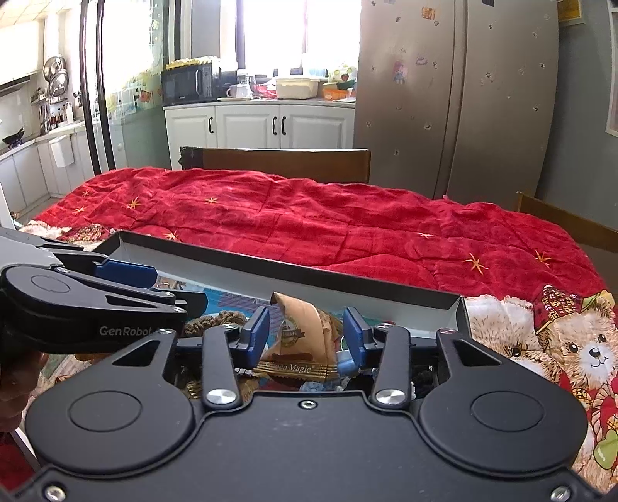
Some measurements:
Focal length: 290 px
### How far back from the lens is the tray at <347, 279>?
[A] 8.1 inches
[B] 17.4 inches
[A] 8.1 inches

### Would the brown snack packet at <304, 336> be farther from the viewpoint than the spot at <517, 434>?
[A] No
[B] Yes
[B] Yes

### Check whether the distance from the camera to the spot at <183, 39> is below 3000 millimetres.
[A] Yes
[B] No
[A] Yes

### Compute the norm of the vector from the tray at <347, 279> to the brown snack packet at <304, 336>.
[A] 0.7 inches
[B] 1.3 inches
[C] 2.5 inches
[C] 2.5 inches

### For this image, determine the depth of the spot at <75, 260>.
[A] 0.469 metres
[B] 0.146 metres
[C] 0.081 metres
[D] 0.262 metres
[B] 0.146 metres

